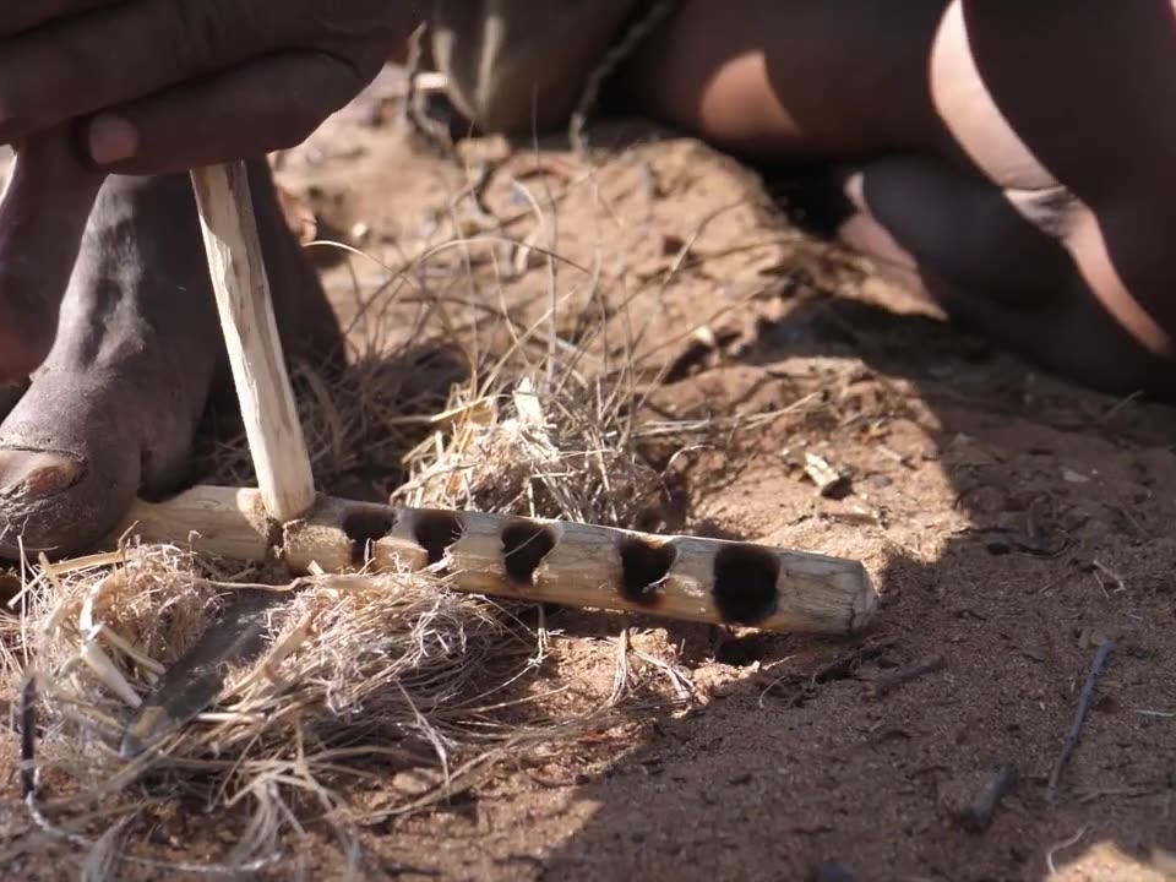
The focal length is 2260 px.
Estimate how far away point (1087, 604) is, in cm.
54.0
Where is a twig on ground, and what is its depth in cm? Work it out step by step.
Location: (1079, 719)
Edge pixels: (1049, 801), (1108, 641)
Size in the image = √((1108 − 1049)² + (801 − 641)²) = 171 px
True size ≈ 3.8 cm
Depth = focal length × true size ÷ size in the image = 2260 × 3.8 ÷ 171 = 50.2 cm
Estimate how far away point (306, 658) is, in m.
0.50
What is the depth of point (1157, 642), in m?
0.53
